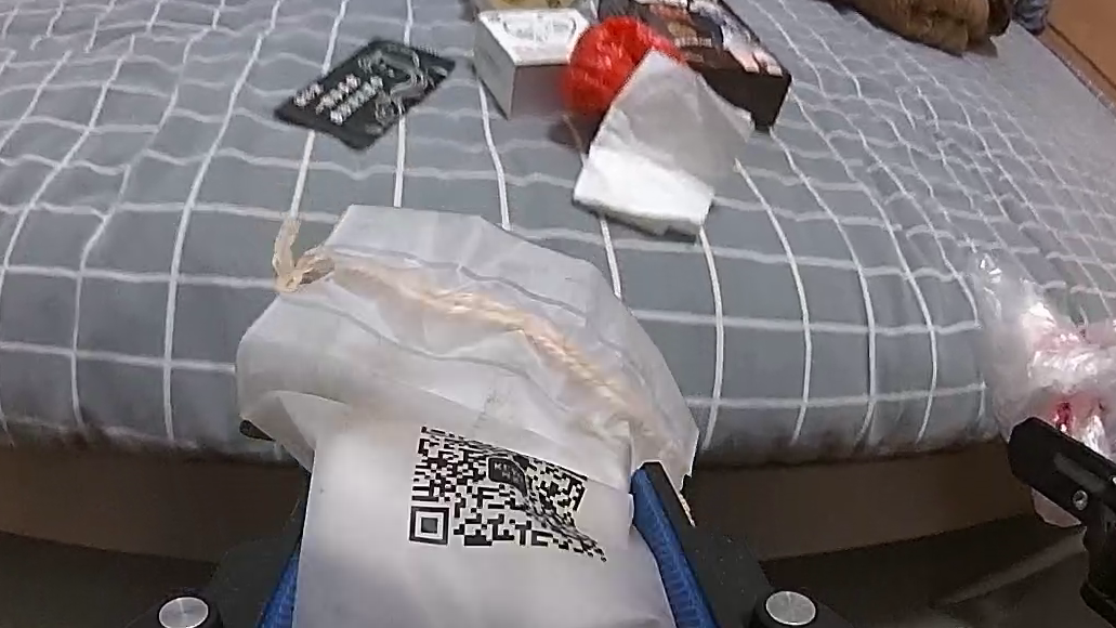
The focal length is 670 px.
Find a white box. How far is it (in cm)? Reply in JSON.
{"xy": [522, 53], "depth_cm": 35.8}
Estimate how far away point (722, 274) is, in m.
0.303
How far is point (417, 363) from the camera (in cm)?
11.4
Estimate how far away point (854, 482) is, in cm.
38.7
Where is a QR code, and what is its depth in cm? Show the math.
Pixel: (474, 494)
Opposite edges: (411, 484), (581, 500)
Apparent span = sqrt((581 - 411)**2 + (500 - 484)**2) = 171 px
True span ~ 2.6 cm
Depth = focal length * true span / apparent span = 670 * 2.6 / 171 = 10.2 cm
